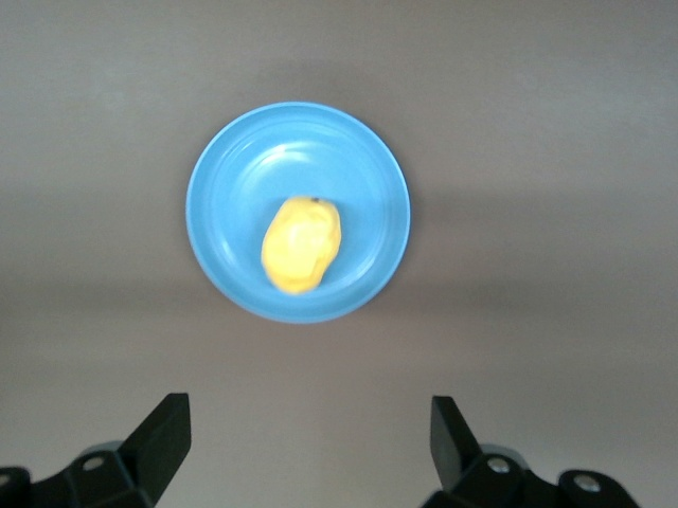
So how far away from us is the point at 546,207 in this picture? In inches, please. Roughly 15.2 inches.
Compute the depth of the point at 61,100 in camera coordinates. In inches, please. Roughly 14.0 inches.
Need to know the nearer one: the point at 550,387 or the point at 284,22. The point at 284,22.
